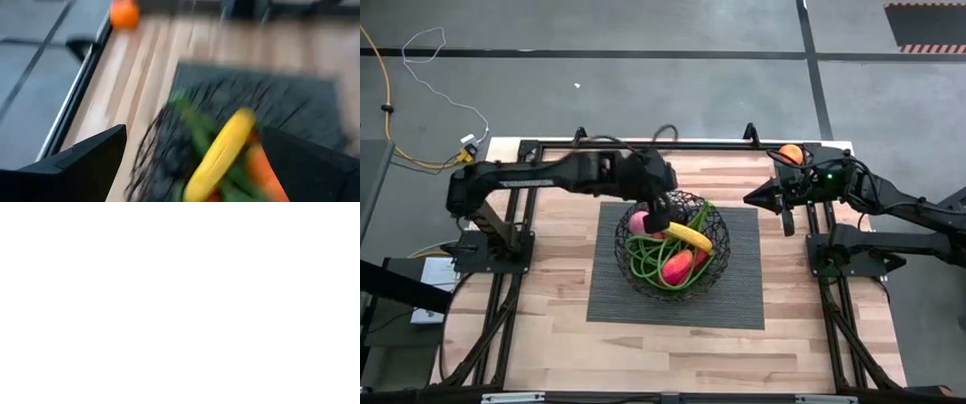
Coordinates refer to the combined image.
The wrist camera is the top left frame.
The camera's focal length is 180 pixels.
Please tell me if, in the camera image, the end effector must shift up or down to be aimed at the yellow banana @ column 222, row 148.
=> down
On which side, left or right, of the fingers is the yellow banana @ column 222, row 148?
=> right
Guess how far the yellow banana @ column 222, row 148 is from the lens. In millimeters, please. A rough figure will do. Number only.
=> 255
